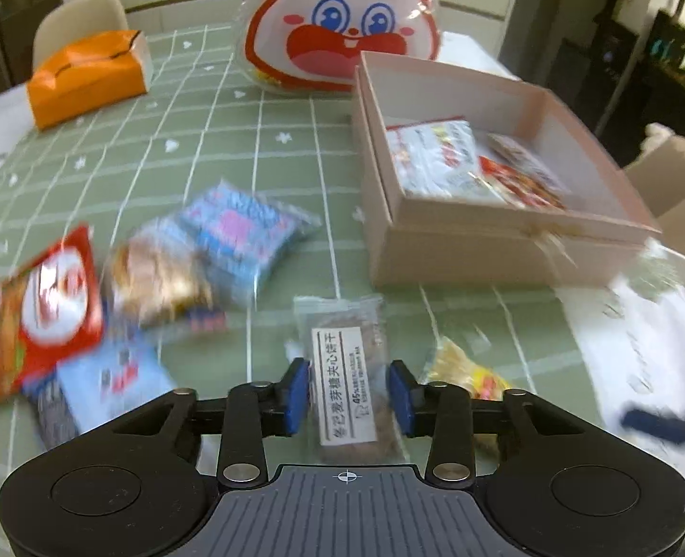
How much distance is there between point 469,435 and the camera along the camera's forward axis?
0.070m

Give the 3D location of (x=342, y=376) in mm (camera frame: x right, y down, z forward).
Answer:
(0, 39, 139)

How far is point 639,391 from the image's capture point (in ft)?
0.563

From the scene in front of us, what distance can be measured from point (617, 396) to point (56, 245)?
1.238 ft

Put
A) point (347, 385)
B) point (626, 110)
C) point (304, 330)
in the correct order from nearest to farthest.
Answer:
point (347, 385) → point (304, 330) → point (626, 110)

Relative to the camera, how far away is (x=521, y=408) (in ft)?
0.253

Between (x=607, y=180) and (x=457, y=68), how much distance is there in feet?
0.538

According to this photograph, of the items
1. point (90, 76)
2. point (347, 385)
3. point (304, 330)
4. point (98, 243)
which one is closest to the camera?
point (347, 385)

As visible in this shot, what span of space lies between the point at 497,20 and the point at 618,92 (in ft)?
3.839

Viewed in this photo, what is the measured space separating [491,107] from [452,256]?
8.42 inches

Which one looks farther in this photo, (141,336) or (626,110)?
(626,110)

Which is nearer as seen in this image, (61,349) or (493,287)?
(61,349)

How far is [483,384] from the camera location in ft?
0.497

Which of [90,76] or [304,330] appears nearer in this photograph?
[304,330]

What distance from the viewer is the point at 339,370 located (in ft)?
0.460

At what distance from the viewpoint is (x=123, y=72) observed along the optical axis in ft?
0.974

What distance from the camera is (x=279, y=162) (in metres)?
0.263

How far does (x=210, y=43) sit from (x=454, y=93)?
0.370 m

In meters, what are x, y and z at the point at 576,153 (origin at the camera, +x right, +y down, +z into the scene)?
(0.210, -0.113, 0.255)

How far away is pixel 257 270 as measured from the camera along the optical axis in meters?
0.179

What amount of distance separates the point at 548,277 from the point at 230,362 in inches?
7.77

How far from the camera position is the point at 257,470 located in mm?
62

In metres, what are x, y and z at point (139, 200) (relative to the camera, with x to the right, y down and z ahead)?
(-0.150, -0.059, 0.229)
